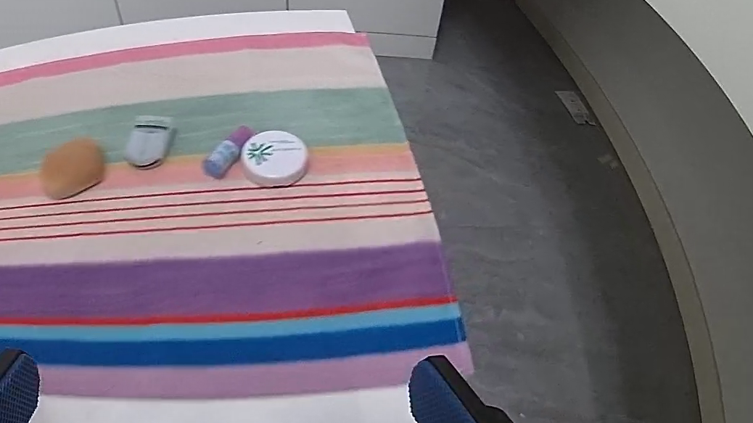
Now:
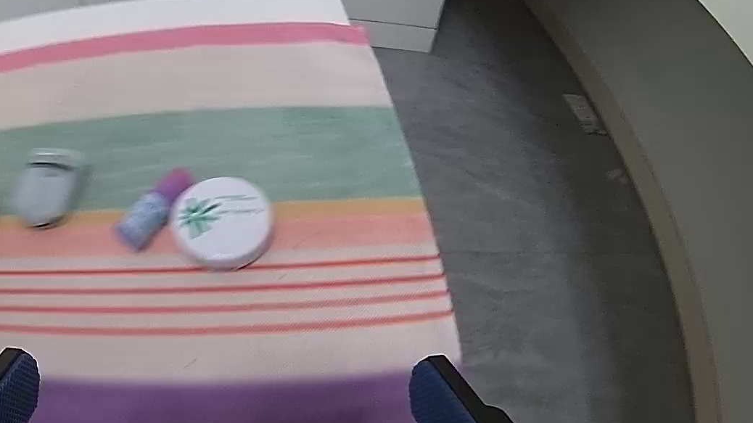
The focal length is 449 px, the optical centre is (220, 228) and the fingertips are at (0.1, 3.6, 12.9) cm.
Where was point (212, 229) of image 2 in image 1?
[268, 160]
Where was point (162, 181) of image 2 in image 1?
[232, 134]
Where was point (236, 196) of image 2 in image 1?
[283, 141]
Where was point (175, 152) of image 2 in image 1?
[237, 118]
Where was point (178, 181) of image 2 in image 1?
[244, 133]
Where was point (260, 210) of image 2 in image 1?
[300, 148]
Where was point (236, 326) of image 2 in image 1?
[289, 219]
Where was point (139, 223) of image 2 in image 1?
[219, 158]
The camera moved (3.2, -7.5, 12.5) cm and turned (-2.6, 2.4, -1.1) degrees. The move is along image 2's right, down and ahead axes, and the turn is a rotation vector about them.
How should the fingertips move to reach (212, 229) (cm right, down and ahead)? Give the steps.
Match in image 1: (268, 160)
Lens distortion: small
Corrected for the turn = (268, 160) rotated by (2.6, -2.4, 1.1) degrees = (251, 140)
Shift in y = 140 - 229 = -89 px
Pixels from centre = 140 - 228 = -88 px
Depth = (focal length * move down - pixels from centre * move ahead) / shift = (449 * (-7.5) - (-88) * 12.5) / (-89) = (-3367.5 - (-1100)) / (-89) = -2267.5 / (-89) = 25.5 cm
Right of the camera = (x - centre x) * depth / focal length = (212 - 220) * 25.5 / 449 = -0.5 cm
Down from the camera = (y - centre y) * depth / focal length = (229 - 228) * 25.5 / 449 = 0.1 cm
Offset = (right, down, depth) - fingertips = (-0.5, 0.1, 25.5) - (0.1, 3.6, 12.9) = (-0.6, -3.5, 12.6) cm
Between the fingers? no
